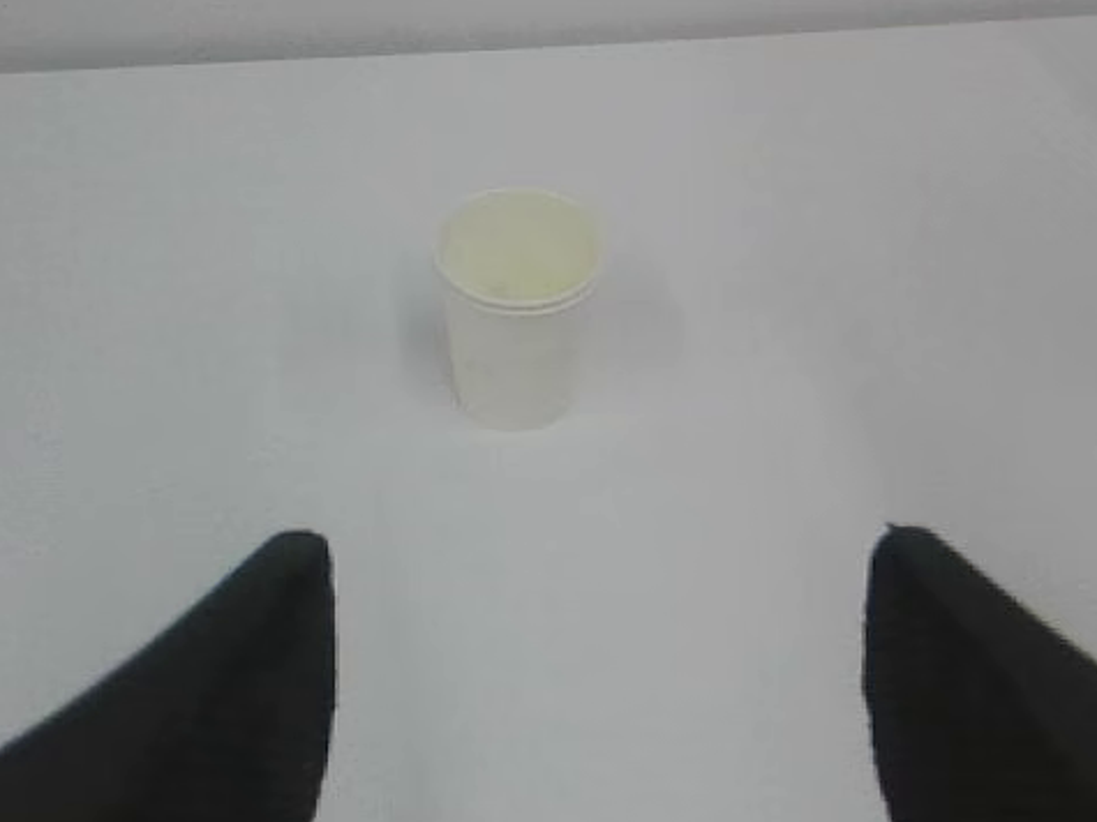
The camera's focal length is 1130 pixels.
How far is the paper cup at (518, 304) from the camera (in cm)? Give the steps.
True span ≈ 10.4 cm
Opposite edges: (518, 190), (518, 428)
Apparent span = 428 - 190 = 238 px
Distance from the camera = focal length · true span / apparent span = 1130 · 10.4 / 238 = 49.4 cm
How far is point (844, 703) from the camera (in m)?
0.418
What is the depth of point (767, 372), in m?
0.537
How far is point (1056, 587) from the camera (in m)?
0.460
